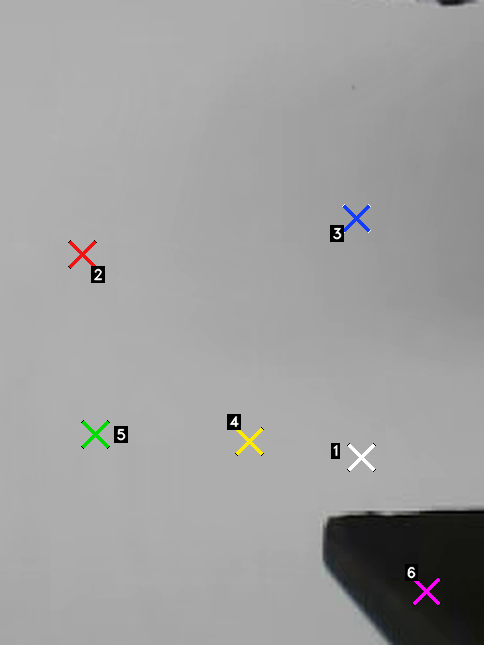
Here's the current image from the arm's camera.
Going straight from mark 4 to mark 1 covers 4.7 centimetres.
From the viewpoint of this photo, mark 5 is 44.7 centimetres away.
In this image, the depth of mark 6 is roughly 9.8 centimetres.
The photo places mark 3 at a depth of 37.7 centimetres.
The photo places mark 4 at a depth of 40.5 centimetres.
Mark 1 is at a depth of 38.0 centimetres.
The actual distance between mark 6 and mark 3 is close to 28.7 centimetres.
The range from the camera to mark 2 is 44.8 centimetres.
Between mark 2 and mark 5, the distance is 7.8 centimetres.
